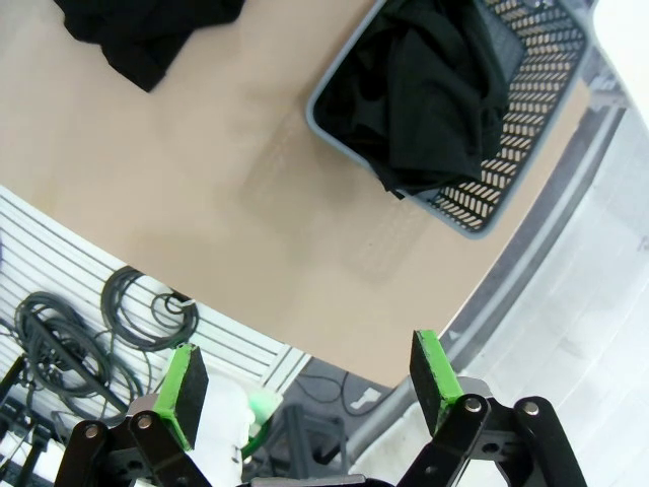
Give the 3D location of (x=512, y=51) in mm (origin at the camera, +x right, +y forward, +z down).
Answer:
(258, 411, -275)

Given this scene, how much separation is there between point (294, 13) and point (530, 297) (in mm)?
1573

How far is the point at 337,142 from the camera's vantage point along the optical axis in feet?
0.999

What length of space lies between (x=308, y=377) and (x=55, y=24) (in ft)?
5.214

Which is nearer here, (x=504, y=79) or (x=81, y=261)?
(x=504, y=79)

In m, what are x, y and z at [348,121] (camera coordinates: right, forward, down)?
(0.020, 0.300, -0.109)

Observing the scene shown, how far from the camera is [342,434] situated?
1680 millimetres

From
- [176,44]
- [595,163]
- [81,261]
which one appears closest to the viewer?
[176,44]

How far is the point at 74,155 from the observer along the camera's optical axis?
373mm

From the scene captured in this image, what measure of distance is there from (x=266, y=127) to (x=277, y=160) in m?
0.042

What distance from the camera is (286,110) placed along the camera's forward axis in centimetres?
40.3

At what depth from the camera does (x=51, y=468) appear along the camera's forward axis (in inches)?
23.11

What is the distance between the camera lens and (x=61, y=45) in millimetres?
321

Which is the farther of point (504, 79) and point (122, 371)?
point (122, 371)

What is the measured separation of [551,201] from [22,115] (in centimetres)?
190.7

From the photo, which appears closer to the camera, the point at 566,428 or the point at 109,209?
the point at 109,209

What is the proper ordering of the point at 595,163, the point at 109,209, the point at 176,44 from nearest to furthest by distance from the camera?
the point at 176,44, the point at 109,209, the point at 595,163

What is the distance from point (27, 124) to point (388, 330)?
1.907ft

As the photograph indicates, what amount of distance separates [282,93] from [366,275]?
0.834ft

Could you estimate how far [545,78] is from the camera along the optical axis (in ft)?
1.173

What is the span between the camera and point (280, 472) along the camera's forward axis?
1497 mm

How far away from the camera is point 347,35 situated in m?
0.382

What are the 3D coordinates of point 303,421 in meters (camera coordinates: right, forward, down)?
(-0.100, 1.589, 0.792)
